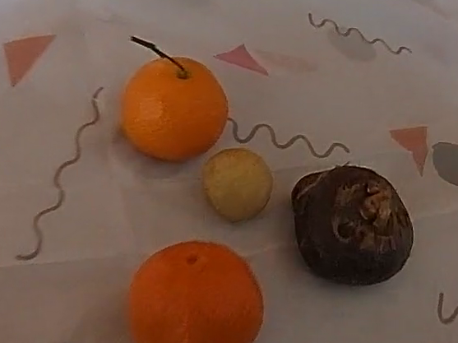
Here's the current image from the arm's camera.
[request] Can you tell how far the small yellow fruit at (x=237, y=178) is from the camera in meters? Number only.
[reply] 0.172
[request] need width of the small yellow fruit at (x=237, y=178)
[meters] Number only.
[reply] 0.024
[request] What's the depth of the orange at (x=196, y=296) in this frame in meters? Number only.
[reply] 0.132
